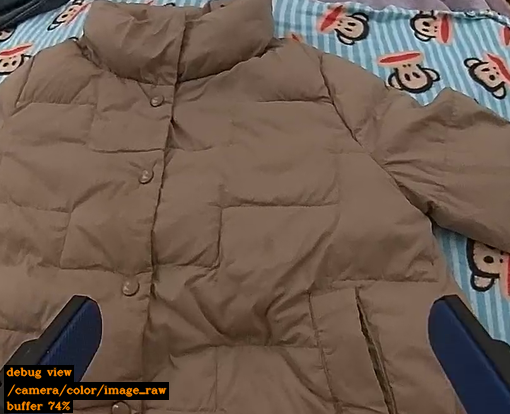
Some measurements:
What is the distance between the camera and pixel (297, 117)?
37.3 cm.
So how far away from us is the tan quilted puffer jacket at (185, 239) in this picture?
31.4 cm.
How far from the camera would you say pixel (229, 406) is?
26.1 cm.
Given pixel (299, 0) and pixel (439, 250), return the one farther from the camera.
Pixel (299, 0).
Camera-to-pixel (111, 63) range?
39.5 cm.
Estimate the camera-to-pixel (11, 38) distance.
49.4 cm.
